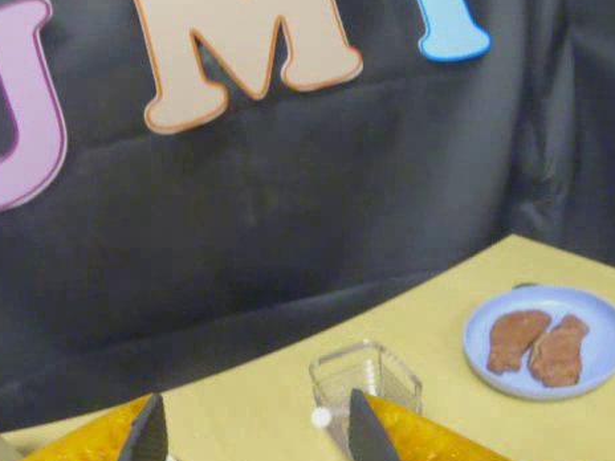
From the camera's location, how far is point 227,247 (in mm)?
584

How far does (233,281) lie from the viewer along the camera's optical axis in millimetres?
600

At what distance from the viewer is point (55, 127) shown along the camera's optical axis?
0.450 meters

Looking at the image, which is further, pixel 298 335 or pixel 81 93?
pixel 298 335

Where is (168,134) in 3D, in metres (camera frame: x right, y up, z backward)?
(-0.171, 0.138, -0.511)

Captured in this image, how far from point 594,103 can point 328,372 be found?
3.049 ft

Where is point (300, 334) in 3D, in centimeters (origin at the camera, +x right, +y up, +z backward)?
(-1.0, -18.7, -66.5)

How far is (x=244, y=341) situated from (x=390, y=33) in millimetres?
586

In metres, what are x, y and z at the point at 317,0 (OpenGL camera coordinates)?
(0.022, 0.375, -0.539)

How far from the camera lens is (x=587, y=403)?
0.322 meters

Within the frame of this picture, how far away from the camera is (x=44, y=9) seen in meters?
0.399

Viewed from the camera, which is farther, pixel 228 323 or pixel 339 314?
pixel 339 314

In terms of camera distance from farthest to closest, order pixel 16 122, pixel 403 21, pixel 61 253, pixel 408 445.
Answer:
pixel 403 21, pixel 61 253, pixel 16 122, pixel 408 445

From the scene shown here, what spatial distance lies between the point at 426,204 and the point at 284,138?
0.274 metres

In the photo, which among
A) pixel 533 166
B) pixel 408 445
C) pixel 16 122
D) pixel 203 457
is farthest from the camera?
pixel 533 166

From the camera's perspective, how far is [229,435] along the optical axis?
1.271 feet

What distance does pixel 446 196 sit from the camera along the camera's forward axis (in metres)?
0.710

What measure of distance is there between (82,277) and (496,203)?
2.311 feet

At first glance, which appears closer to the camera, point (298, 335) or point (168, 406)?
point (168, 406)

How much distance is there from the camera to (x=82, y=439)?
100 millimetres

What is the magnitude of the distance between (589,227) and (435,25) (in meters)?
0.659

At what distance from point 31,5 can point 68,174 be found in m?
0.263

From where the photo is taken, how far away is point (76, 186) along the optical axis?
48.1 centimetres
